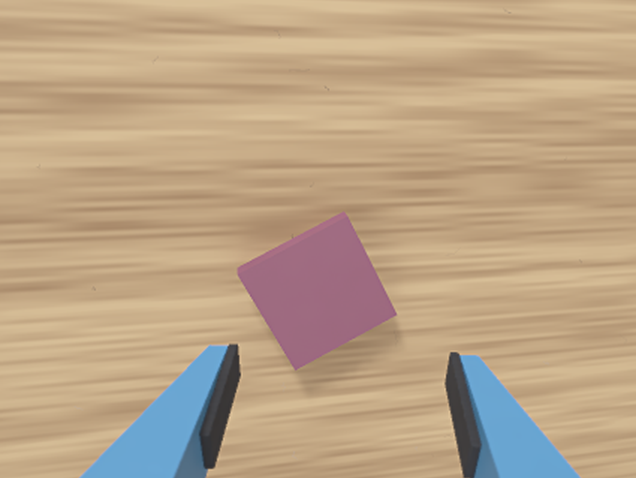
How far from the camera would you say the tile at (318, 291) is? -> The photo places the tile at (318, 291) at a depth of 20.4 centimeters.
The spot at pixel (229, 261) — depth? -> The distance between the camera and the spot at pixel (229, 261) comes out to 20.5 centimeters.
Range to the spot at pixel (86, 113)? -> The photo places the spot at pixel (86, 113) at a depth of 18.4 centimeters.
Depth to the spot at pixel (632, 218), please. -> From the viewpoint of this photo, the spot at pixel (632, 218) is 22.5 centimeters away.
